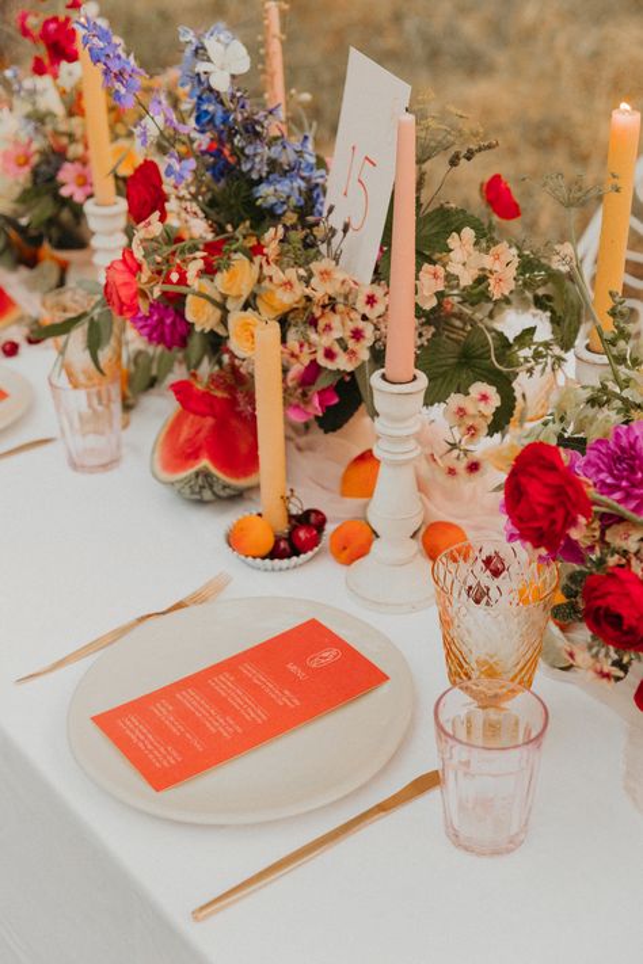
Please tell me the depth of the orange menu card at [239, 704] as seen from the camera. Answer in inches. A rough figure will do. 55 inches
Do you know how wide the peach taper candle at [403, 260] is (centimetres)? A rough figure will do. 2 centimetres
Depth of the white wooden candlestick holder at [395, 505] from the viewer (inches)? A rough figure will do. 61 inches
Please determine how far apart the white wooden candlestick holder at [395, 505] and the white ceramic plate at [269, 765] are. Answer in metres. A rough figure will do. 0.30 metres
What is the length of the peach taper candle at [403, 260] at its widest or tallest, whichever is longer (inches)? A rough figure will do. 9 inches
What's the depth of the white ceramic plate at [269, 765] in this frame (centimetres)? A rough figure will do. 134 centimetres
